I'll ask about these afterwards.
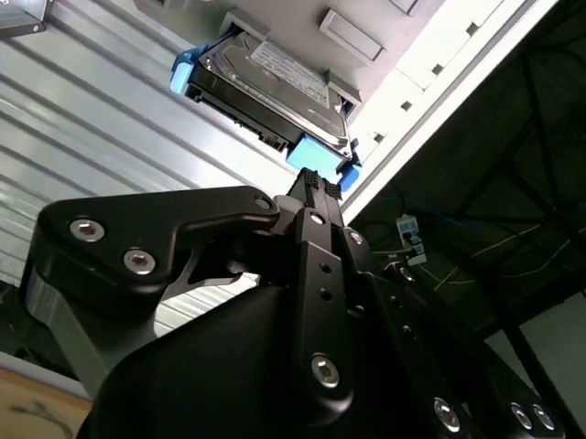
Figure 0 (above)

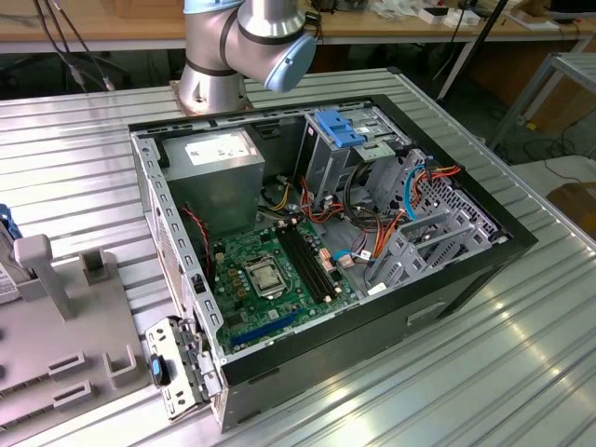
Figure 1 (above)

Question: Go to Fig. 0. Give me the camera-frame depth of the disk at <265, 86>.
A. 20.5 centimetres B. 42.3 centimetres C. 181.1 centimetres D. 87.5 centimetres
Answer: A

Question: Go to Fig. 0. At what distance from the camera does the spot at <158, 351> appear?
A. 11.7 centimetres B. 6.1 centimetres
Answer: B

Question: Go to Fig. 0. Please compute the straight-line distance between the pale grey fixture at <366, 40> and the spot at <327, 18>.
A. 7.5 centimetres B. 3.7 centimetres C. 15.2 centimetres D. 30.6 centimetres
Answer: B

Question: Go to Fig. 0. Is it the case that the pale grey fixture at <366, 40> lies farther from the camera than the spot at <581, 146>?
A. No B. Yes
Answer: A

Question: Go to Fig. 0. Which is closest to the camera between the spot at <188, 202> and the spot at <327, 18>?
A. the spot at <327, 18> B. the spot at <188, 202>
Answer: B

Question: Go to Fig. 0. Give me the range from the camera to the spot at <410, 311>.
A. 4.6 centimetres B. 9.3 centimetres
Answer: B

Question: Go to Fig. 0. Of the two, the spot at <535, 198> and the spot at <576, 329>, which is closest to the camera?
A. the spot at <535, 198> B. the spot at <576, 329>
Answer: A

